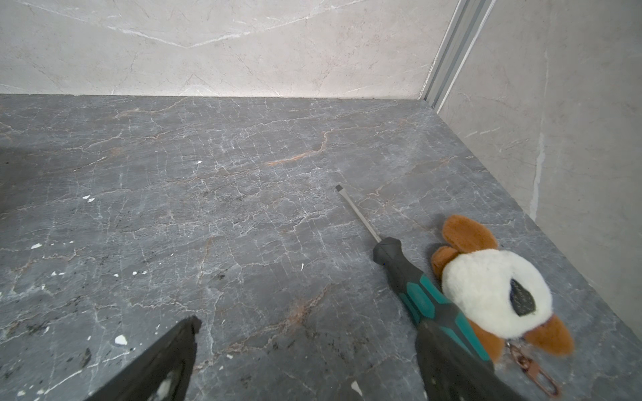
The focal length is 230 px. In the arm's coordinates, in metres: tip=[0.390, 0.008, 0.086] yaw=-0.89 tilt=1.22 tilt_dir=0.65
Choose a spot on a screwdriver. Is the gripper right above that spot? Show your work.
Screwdriver: pixel (426, 304)
Spot straight below the gripper: (306, 366)
Error right in the picture ~ 0.085 m
Error up in the picture ~ 0.032 m
Picture right, in the arm's axes = (cos(yaw), sin(yaw)) = (cos(-0.89), sin(-0.89)) = (0.629, -0.777)
Picture up, in the arm's axes = (-sin(yaw), cos(yaw)) = (0.777, 0.629)
Move = error right * picture right + error up * picture up = 0.085 * (0.629, -0.777) + 0.032 * (0.777, 0.629) = (0.078, -0.046) m
Target = tip + move = (0.390, 0.008) + (0.078, -0.046) = (0.468, -0.038) m
Length of the move = sqrt(0.078**2 + (-0.046)**2) = 0.091 m
Lined up (within 0.02 m)? 0.091 >= 0.02, so no
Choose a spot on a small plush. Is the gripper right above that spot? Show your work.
Small plush: pixel (496, 286)
Spot straight below the gripper: (306, 366)
Error right in the picture ~ 0.135 m
Error up in the picture ~ 0.041 m
Picture right, in the arm's axes = (cos(yaw), sin(yaw)) = (cos(-0.89), sin(-0.89)) = (0.629, -0.777)
Picture up, in the arm's axes = (-sin(yaw), cos(yaw)) = (0.777, 0.629)
Move = error right * picture right + error up * picture up = 0.135 * (0.629, -0.777) + 0.041 * (0.777, 0.629) = (0.117, -0.079) m
Target = tip + move = (0.390, 0.008) + (0.117, -0.079) = (0.507, -0.071) m
Length of the move = sqrt(0.117**2 + (-0.079)**2) = 0.141 m
Lined up (within 0.02 m)? 0.141 >= 0.02, so no
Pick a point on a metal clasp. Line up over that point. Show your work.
Metal clasp: pixel (531, 368)
Spot straight below the gripper: (306, 366)
Error right in the picture ~ 0.163 m
Error up in the picture ~ 0.001 m
Picture right, in the arm's axes = (cos(yaw), sin(yaw)) = (cos(-0.89), sin(-0.89)) = (0.629, -0.777)
Picture up, in the arm's axes = (-sin(yaw), cos(yaw)) = (0.777, 0.629)
Move = error right * picture right + error up * picture up = 0.163 * (0.629, -0.777) + 0.001 * (0.777, 0.629) = (0.103, -0.126) m
Target = tip + move = (0.390, 0.008) + (0.103, -0.126) = (0.493, -0.118) m
Length of the move = sqrt(0.103**2 + (-0.126)**2) = 0.163 m
Lined up already (within 0.02 m)? 0.163 >= 0.02, so no
